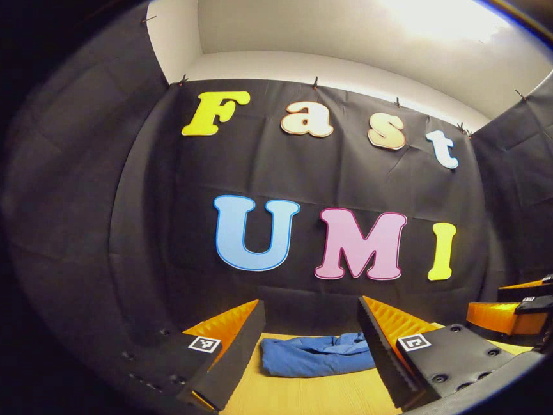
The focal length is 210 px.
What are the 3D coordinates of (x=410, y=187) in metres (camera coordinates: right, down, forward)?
(0.598, -0.107, 0.772)

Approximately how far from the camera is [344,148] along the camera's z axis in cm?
82.1

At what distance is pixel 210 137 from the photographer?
34.04 inches

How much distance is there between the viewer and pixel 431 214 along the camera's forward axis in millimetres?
735

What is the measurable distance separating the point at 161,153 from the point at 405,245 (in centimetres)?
121.1

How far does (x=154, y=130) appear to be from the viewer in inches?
34.63

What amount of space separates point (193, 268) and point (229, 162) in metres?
0.516

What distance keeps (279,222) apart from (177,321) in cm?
69.9

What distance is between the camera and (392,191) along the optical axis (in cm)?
76.8

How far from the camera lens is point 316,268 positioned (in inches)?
28.59

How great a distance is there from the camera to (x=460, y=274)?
2.125ft

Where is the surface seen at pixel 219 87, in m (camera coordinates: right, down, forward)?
(-0.353, -0.761, 0.946)

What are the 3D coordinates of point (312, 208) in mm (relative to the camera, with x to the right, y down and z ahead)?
(138, 3, 781)

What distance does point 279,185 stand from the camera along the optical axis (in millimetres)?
804

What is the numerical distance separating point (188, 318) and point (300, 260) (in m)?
0.586

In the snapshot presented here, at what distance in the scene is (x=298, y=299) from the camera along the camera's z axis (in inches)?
28.43

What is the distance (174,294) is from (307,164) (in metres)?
0.855

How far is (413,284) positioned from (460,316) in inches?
18.68
